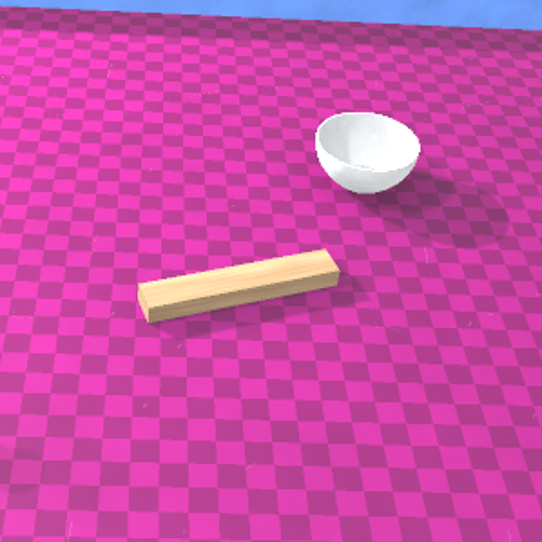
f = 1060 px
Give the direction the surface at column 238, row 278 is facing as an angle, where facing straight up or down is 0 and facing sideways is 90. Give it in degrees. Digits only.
0
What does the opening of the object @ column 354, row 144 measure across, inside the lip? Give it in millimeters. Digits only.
81
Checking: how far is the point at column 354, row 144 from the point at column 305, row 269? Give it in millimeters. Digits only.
170
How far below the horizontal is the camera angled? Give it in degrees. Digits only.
41
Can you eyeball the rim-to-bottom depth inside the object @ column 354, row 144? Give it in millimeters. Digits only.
38
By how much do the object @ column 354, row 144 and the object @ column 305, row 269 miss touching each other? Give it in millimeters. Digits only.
75
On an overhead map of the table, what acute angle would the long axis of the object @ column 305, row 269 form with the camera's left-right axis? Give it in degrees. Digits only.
22
